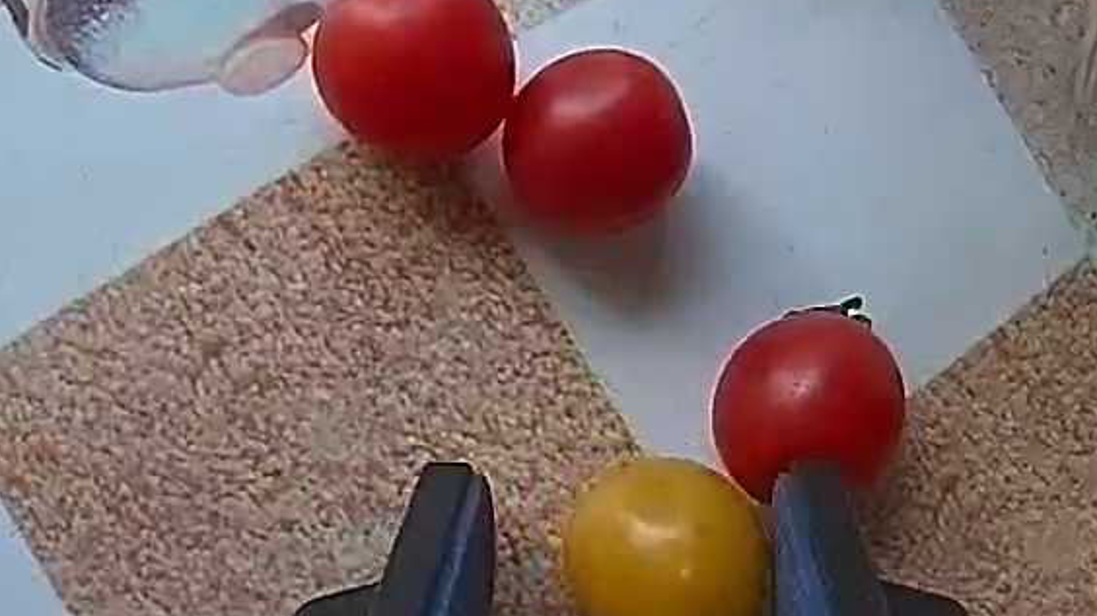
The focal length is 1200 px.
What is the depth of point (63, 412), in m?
0.119
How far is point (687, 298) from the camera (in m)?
0.140
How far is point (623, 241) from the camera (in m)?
0.139
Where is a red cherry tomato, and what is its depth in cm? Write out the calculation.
Location: (411, 57)
Opposite edges: (341, 124), (493, 3)
Span in the image = √((493 − 341)² + (124 − 3)²) = 194 px
True span ≈ 2.0 cm
Distance = focal length × true span ÷ span in the image = 1200 × 2.0 ÷ 194 = 12.4 cm
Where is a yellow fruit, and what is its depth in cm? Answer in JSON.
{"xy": [660, 547], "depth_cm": 11.9}
